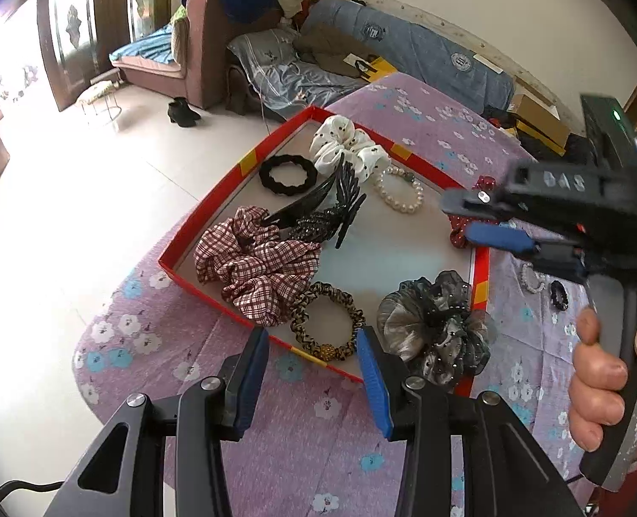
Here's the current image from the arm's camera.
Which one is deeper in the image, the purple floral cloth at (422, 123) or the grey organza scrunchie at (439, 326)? the purple floral cloth
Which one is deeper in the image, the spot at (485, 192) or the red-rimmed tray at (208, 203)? the red-rimmed tray at (208, 203)
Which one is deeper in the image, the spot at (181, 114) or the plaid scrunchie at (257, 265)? the spot at (181, 114)
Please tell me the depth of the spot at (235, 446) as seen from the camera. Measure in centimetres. 14.0 centimetres
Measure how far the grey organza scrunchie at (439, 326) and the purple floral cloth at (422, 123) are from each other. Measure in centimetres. 40.0 centimetres
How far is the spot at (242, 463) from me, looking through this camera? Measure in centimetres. 13.5 centimetres
